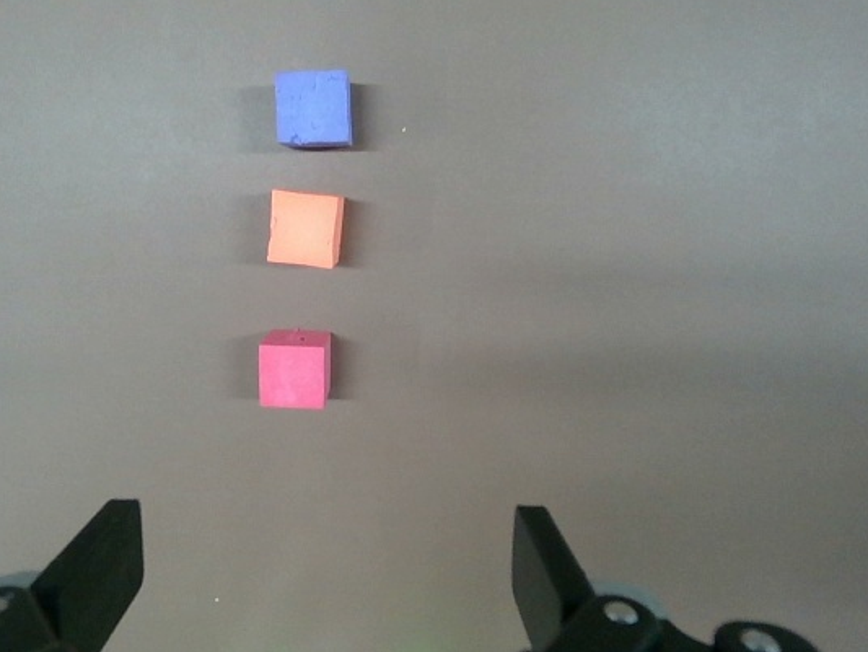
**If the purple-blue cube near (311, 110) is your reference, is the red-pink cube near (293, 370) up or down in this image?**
Down.

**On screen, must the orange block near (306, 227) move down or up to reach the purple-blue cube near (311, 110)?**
Up.

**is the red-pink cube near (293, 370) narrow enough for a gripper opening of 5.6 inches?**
Yes.

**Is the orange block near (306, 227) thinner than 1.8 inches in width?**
No.

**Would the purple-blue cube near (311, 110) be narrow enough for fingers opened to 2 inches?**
No.

